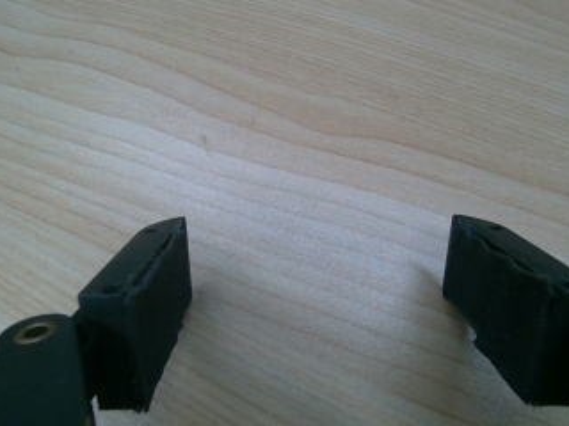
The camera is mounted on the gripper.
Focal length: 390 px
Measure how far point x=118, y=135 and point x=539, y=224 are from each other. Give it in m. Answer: About 0.144 meters.
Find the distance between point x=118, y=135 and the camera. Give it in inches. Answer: About 5.4 inches.
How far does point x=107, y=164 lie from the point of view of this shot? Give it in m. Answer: About 0.131 meters.
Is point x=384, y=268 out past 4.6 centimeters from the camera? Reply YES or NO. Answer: YES.
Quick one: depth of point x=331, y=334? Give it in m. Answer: About 0.104 meters.
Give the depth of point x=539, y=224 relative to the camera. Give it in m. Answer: About 0.121 meters.
